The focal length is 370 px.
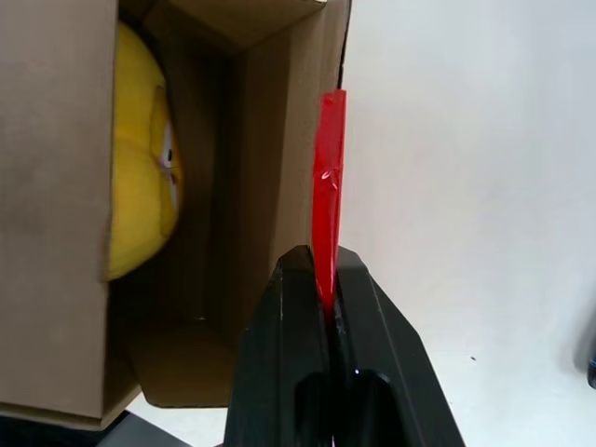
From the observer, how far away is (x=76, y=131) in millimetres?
80

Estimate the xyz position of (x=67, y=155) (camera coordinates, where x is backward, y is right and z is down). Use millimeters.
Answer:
(-80, -50, -14)

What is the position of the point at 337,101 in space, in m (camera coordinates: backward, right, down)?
(-0.068, 0.008, -0.022)

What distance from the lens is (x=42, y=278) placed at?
8.2cm

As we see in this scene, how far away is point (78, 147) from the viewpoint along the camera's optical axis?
3.15 inches

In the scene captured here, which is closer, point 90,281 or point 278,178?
point 90,281

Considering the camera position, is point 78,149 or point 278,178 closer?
point 78,149

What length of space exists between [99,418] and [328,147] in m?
0.08

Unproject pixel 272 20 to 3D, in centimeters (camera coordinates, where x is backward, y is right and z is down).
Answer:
(-11.9, -0.7, -6.5)

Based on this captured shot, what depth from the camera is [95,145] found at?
0.08 meters

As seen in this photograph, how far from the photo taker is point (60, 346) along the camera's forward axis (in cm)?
8.3

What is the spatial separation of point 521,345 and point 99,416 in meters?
0.20

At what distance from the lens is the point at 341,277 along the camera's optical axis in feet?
0.23

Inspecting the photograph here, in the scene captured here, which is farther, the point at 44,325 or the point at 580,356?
the point at 580,356

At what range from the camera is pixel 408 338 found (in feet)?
0.20

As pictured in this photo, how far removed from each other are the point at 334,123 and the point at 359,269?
0.094 feet

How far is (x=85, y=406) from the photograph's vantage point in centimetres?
8.5

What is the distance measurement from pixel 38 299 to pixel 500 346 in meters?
0.21

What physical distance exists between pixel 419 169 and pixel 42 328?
0.554ft

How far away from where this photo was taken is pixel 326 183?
0.07 metres

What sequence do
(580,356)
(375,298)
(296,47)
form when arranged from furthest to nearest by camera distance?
(580,356), (296,47), (375,298)

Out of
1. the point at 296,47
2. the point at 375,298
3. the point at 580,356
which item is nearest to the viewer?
the point at 375,298
